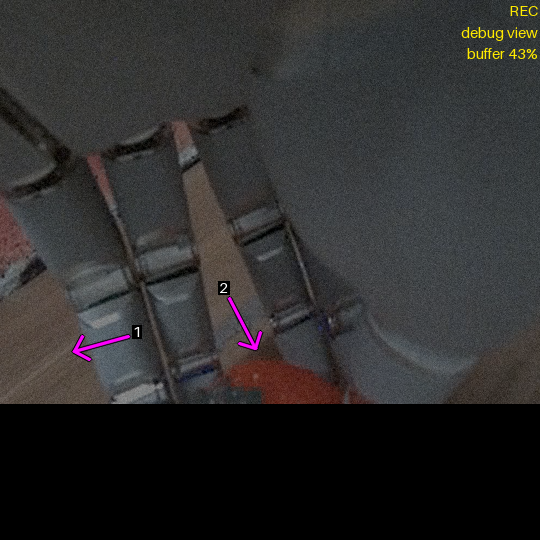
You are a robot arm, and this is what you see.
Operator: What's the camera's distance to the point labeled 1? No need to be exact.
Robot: 272 mm.
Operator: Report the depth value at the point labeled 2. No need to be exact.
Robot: 196 mm.
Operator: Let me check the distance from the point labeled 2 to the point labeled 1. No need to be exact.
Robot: 130 mm.
